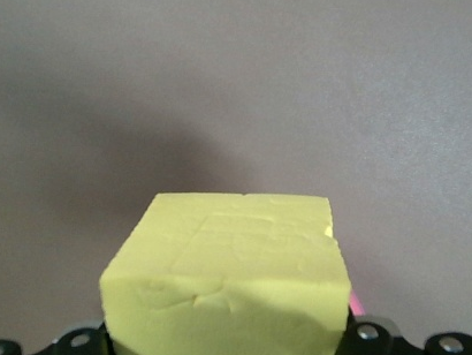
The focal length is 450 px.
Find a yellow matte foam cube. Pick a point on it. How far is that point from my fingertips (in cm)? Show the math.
Where the fingertips would meet: pixel (238, 287), depth ≈ 16.4 cm
Yellow matte foam cube: pixel (225, 289), depth ≈ 10.2 cm
Forward = object depth − fingertip depth = 10.2 − 16.4 = -6.2 cm
Right of the fingertips ≈ 0.1 cm
Down from the fingertips ≈ -2.2 cm
Distance = √(forward² + right² + down²) = √((-6.2)² + 0.1² + (-2.2)²) = 6.6 cm
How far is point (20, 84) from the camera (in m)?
0.266
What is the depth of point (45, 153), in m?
0.269
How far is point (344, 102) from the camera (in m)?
0.270
